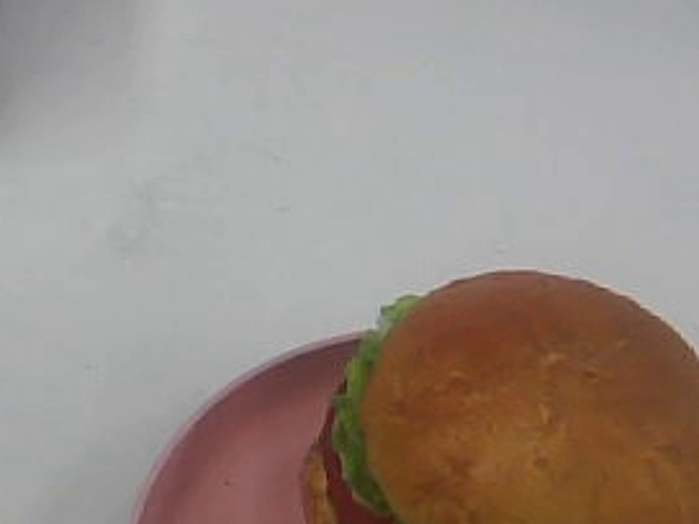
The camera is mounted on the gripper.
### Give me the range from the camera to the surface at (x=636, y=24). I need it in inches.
I'd say 24.5 inches.

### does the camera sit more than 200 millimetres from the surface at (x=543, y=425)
Yes

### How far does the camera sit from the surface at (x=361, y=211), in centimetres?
The camera is 51.5 centimetres from the surface at (x=361, y=211).

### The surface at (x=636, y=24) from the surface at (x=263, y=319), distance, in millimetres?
That's roughly 258 millimetres.

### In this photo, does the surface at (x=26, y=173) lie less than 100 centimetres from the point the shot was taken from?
Yes

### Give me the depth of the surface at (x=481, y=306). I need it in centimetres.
Looks like 34.6 centimetres.

